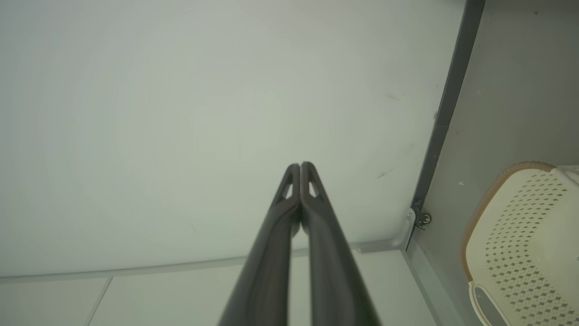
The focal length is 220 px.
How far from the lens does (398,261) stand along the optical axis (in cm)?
82.9

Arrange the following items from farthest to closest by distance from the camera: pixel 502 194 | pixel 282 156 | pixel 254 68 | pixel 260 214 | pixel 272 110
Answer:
pixel 260 214
pixel 282 156
pixel 272 110
pixel 254 68
pixel 502 194

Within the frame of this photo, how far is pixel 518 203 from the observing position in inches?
13.77

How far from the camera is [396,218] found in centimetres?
84.4

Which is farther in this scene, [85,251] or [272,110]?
[85,251]

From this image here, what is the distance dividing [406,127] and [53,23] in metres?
0.85

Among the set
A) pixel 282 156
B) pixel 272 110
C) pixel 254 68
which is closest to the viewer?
pixel 254 68

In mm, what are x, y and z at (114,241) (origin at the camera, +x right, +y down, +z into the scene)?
(-638, 290, 798)

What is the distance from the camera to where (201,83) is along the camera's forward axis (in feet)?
1.70

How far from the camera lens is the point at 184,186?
68.3 cm

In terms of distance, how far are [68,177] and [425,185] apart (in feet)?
3.65

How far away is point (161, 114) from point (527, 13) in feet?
2.58

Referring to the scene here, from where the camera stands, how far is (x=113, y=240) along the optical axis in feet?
2.62

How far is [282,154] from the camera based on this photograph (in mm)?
647

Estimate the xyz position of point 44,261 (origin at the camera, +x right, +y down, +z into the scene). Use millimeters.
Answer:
(-982, 401, 843)

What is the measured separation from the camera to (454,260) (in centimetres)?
66.9

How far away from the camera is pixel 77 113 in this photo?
0.53 meters

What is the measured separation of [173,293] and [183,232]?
21.7 cm

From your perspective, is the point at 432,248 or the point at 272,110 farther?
the point at 432,248

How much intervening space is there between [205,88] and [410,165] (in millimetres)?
635

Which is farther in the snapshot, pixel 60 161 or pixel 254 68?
pixel 60 161

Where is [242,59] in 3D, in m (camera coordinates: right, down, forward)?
(-0.102, -0.225, 0.495)

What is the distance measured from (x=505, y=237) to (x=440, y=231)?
1.134 feet
